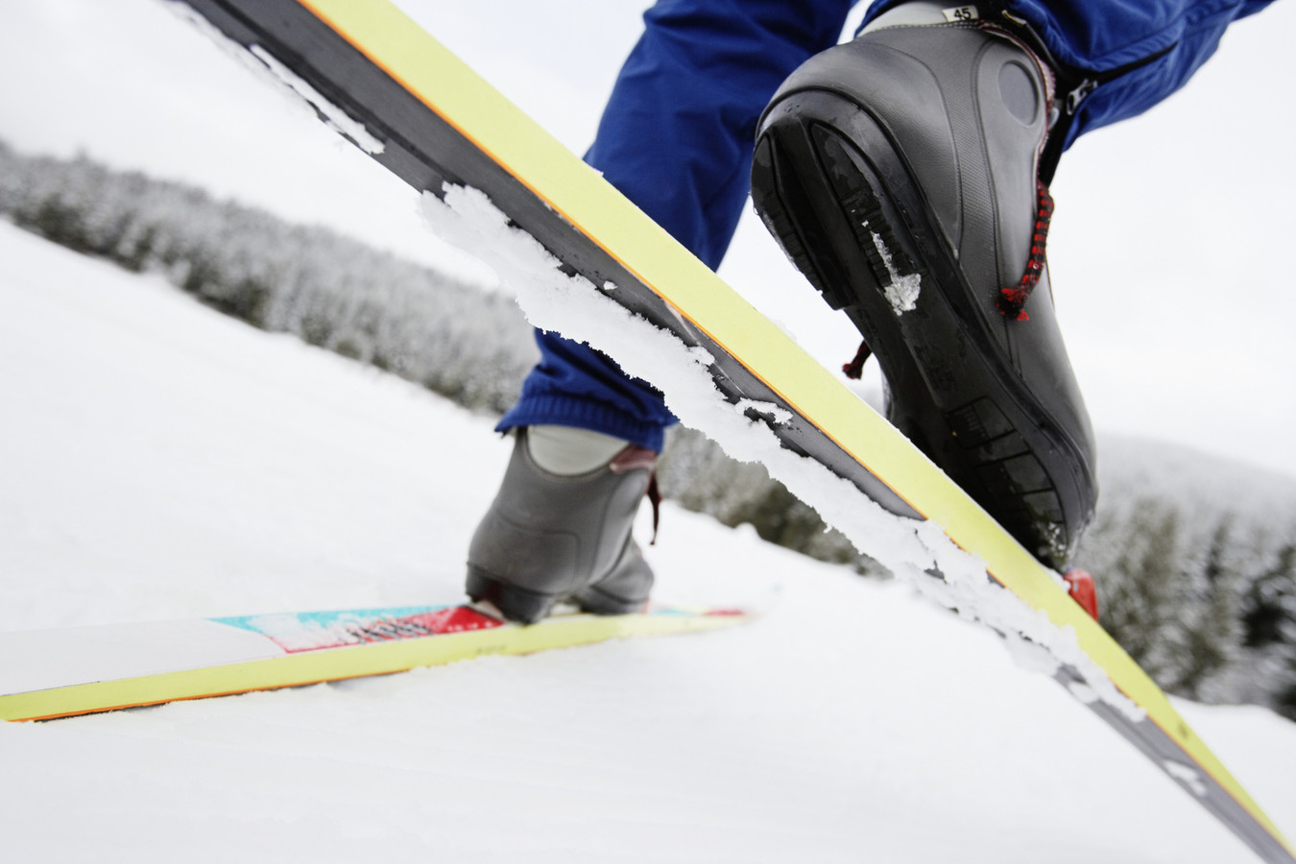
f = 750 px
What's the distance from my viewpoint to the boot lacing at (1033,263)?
38.3 centimeters
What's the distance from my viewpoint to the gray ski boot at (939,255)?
35.7 centimeters
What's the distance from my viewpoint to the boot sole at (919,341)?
37.9 centimeters
